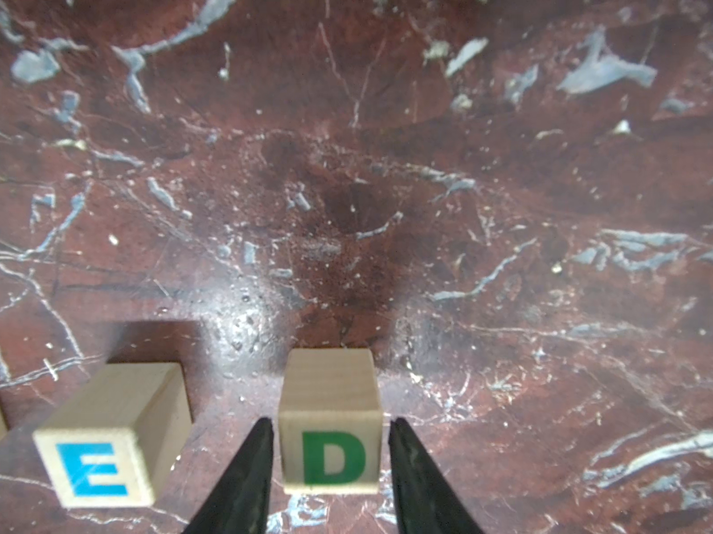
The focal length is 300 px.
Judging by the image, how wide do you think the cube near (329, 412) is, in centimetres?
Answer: 3 centimetres
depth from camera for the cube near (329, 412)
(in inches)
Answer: 3 inches
